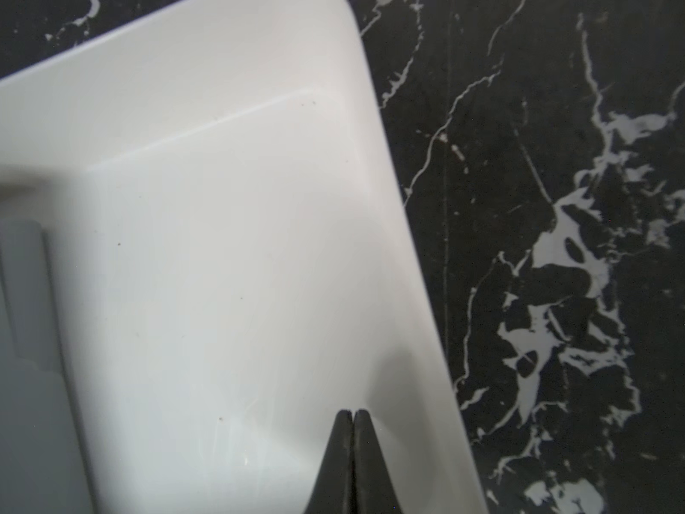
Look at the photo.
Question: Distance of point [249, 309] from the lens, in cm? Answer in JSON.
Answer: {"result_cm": 12.2}

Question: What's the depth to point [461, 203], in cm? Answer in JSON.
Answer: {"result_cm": 11.3}

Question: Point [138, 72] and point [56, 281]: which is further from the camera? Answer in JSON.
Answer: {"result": "point [56, 281]"}

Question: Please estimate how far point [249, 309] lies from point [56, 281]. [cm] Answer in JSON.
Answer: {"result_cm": 9.5}

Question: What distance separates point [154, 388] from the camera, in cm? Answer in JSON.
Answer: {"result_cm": 12.6}

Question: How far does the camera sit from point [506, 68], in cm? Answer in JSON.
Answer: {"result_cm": 11.5}

